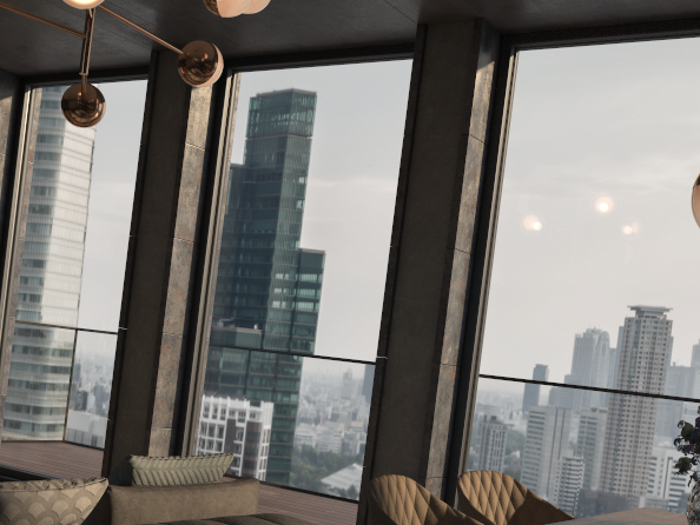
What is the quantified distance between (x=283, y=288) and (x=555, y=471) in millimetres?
1997

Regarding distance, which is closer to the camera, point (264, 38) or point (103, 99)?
point (103, 99)

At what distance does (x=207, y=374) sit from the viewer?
21.6 ft

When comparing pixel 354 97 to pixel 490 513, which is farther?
pixel 354 97

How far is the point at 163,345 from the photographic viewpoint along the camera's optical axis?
644 centimetres

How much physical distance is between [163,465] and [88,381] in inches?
160

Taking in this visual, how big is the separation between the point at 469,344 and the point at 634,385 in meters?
0.88

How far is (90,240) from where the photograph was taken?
23.9 feet

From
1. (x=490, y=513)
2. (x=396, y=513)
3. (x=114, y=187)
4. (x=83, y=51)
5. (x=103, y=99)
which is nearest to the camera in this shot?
(x=396, y=513)

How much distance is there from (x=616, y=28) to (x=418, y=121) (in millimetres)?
1074

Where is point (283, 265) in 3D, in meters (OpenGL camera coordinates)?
(-0.41, -0.02, -6.40)

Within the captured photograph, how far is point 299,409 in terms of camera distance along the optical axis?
6.19 m

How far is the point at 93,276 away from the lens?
721 centimetres

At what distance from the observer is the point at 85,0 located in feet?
10.9

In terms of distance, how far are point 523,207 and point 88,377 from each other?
3.26 metres

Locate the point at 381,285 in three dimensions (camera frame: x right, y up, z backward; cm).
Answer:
(18, -14, -604)

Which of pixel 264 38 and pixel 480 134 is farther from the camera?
pixel 264 38

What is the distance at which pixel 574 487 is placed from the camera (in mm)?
5304

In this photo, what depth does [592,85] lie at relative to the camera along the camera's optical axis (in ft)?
18.4

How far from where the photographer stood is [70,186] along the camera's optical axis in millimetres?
7447

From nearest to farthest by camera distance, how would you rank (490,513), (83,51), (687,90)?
(490,513), (83,51), (687,90)

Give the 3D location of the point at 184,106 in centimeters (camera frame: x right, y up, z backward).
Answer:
(-104, 97, -660)

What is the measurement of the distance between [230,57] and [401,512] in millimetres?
4446
